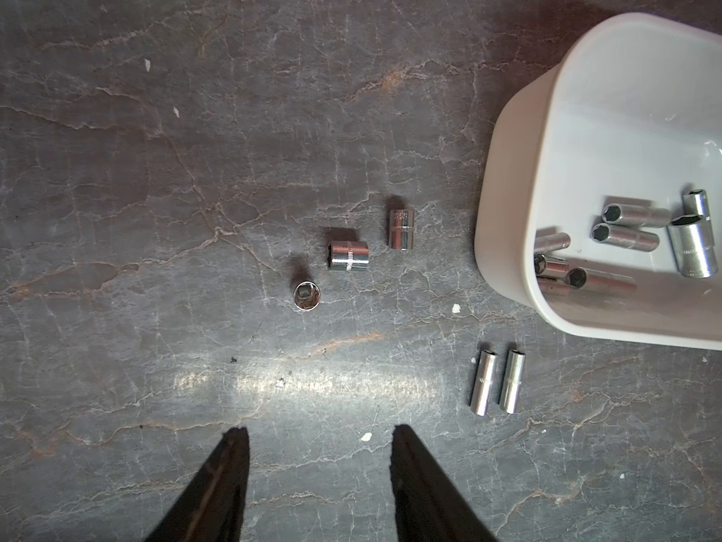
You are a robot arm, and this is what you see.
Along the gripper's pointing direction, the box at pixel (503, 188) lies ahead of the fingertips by 132mm.
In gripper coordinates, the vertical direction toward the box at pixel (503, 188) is up.
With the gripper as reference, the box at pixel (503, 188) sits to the right.
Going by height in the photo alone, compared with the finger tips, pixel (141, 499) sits lower.
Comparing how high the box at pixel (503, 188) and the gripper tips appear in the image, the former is higher.
